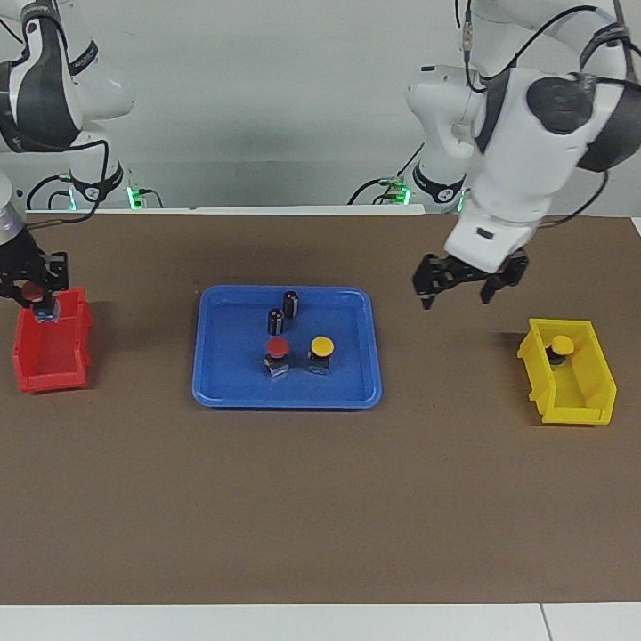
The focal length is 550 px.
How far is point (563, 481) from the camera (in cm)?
89.6
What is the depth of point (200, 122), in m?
1.758
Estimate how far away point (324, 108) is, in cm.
173.3
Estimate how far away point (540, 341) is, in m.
0.969
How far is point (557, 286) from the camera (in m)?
1.137
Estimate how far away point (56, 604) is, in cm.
77.8
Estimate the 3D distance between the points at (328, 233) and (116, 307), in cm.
48.3
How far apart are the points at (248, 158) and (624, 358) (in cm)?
128.2
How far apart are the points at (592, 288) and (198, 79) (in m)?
1.205
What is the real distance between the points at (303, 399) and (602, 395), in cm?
51.5
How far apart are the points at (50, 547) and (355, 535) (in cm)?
46.5
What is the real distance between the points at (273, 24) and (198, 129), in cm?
40.6
